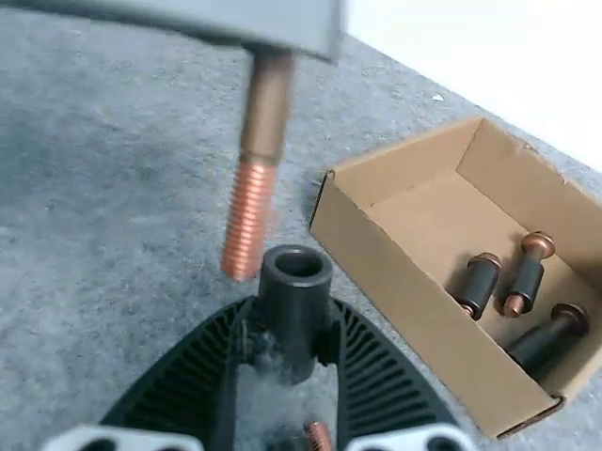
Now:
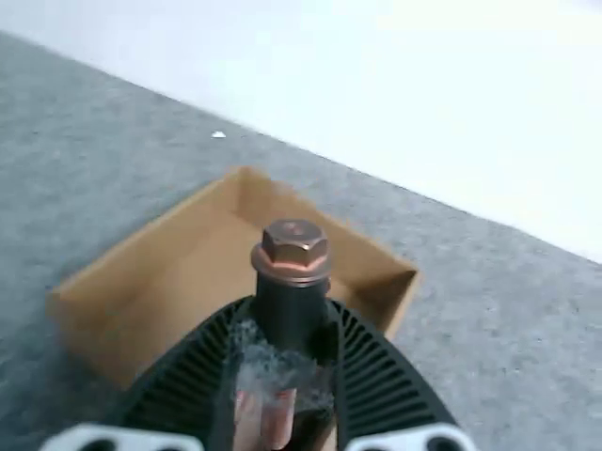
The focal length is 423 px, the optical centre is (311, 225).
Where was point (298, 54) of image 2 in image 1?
[549, 24]
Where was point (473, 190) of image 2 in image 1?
out of view
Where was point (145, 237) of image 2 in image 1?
[394, 151]
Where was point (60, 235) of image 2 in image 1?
[302, 146]
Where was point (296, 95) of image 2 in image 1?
[532, 68]
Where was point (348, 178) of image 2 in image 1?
[567, 165]
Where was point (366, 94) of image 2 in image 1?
out of view
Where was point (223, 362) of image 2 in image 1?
on the gripper
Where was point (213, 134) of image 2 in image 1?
[433, 96]
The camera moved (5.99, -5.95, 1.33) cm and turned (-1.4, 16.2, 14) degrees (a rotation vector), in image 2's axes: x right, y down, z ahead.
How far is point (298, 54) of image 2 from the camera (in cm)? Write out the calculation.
In image 1: (549, 24)
Lens distortion: small
With the camera's turn undone = (549, 24) rotated by (1.4, -16.2, -14) degrees = (363, -4)
Disparity in x = 363 - 298 = 65 px
Pixels from centre = 363 - 311 = 52 px
Depth = (focal length * move right - pixels from centre * move ahead) / disparity = (423 * 5.99 - 52 * 1.33) / 65 = (2533.77 - 69.16) / 65 = 2464.61 / 65 = 37.9 cm
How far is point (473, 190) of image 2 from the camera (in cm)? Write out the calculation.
In image 1: out of view, so can't triangulate
Estimated depth ~ 42.1 cm
